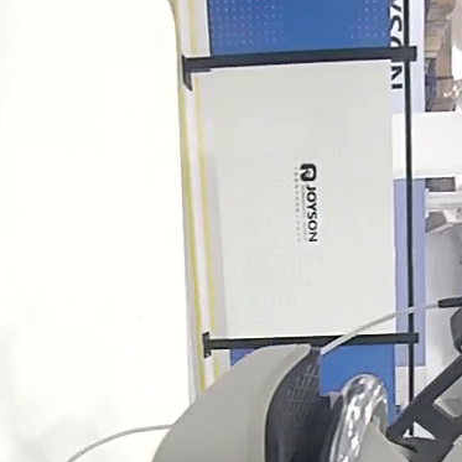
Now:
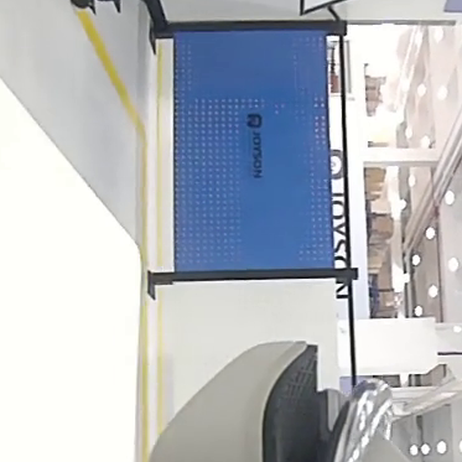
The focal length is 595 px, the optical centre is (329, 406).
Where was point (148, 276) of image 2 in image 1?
[182, 62]
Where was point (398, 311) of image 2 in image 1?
[456, 103]
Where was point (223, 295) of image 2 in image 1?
[263, 84]
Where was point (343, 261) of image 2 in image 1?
[398, 41]
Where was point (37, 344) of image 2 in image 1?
[69, 125]
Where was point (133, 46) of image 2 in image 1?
out of view
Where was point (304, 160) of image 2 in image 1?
out of view
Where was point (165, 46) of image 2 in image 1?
out of view
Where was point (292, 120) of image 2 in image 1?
out of view
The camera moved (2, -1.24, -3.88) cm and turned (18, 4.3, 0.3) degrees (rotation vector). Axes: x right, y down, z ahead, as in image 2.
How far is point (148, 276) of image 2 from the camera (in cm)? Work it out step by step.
In image 1: (182, 62)
Lens distortion: too large to triangulate
Depth ≈ 334.1 cm
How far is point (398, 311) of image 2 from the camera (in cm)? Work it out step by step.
In image 1: (456, 103)
Lens distortion: too large to triangulate
Depth ≈ 727.0 cm
